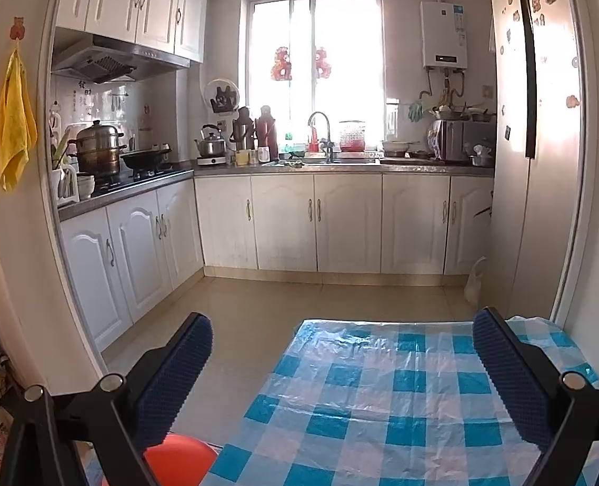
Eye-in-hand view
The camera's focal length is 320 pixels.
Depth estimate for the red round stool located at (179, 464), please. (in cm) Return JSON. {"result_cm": 46}
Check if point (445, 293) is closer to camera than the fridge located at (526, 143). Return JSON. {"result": false}
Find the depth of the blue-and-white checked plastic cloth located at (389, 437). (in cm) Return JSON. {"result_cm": 38}
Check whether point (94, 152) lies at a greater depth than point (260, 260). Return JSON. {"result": false}
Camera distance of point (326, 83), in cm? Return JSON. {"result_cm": 225}
